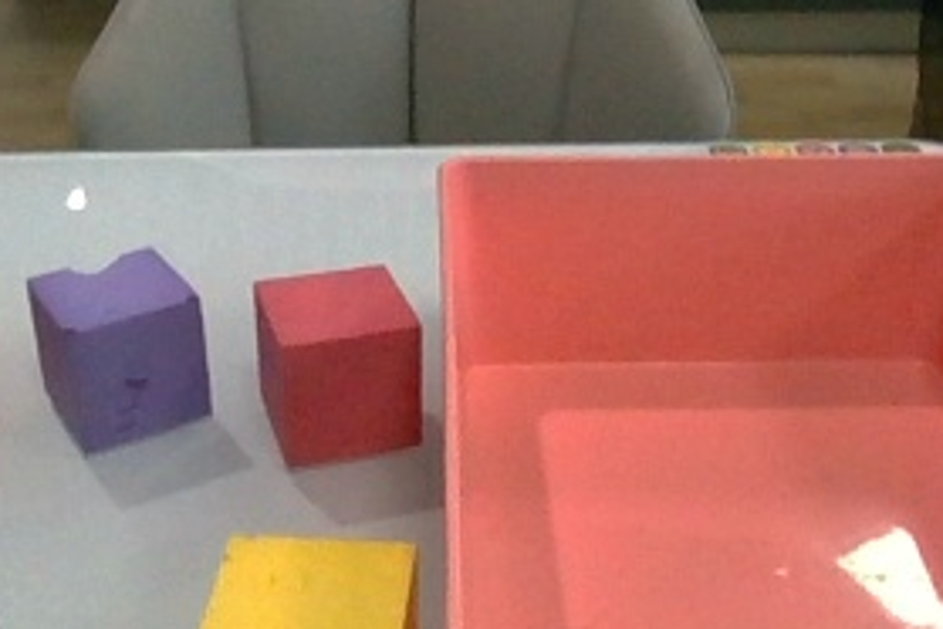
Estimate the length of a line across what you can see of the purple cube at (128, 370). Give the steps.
Real size: about 7.2 cm
Endpoints: (103, 272), (145, 433)
Size in pixels = sqrt((145 - 103)^2 + (433 - 272)^2) = 166 px
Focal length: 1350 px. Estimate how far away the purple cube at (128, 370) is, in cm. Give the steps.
Distance from the camera = focal length * real size / size in pixels = 1350 * 7.2 / 166 = 58.6 cm
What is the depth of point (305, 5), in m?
1.03
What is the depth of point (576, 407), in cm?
60.4
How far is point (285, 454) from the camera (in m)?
0.57
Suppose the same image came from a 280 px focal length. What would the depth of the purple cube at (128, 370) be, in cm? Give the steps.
Distance from the camera = focal length * real size / size in pixels = 280 * 7.2 / 166 = 12.1 cm
